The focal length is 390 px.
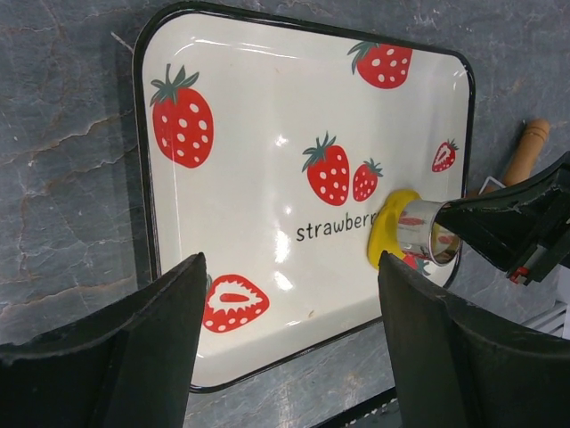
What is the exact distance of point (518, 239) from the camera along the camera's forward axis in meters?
0.32

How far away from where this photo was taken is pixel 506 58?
465 mm

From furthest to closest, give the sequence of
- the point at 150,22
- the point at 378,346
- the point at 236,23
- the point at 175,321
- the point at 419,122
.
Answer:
the point at 378,346
the point at 419,122
the point at 236,23
the point at 150,22
the point at 175,321

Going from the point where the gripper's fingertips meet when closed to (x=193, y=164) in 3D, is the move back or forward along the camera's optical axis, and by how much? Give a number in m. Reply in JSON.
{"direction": "forward", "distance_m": 0.114}

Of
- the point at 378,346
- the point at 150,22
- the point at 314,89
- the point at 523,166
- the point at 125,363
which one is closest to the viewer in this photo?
the point at 125,363

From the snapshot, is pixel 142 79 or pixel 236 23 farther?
pixel 236 23

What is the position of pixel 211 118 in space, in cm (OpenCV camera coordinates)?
(-5.0, -6.5, 26.4)

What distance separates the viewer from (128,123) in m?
0.24

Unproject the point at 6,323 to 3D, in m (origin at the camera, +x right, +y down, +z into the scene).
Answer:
(-0.156, 0.061, 0.220)

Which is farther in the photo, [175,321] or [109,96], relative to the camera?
[109,96]

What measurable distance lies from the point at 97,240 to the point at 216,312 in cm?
10.1

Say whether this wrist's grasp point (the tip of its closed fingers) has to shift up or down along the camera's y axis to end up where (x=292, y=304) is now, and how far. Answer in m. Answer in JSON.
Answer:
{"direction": "down", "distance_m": 0.059}

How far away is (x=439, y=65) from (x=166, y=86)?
0.27m

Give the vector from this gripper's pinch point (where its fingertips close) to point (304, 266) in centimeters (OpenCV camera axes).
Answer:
(1.3, 2.6, 18.4)

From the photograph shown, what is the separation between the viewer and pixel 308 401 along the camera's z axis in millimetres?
371

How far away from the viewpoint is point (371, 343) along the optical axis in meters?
0.41

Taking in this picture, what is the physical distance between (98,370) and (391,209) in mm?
339

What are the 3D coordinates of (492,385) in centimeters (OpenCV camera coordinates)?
(3.5, 2.9, 6.2)

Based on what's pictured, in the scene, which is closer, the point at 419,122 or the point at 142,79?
the point at 142,79

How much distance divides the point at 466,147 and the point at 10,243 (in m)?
0.42

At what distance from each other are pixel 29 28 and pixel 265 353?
0.879ft

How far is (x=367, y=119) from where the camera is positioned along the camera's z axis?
1.136 feet

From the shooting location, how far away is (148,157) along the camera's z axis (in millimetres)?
231

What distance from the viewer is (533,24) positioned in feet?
1.60

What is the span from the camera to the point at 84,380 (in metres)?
0.06

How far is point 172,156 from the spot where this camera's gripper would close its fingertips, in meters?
0.14

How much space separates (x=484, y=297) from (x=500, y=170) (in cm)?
18.0
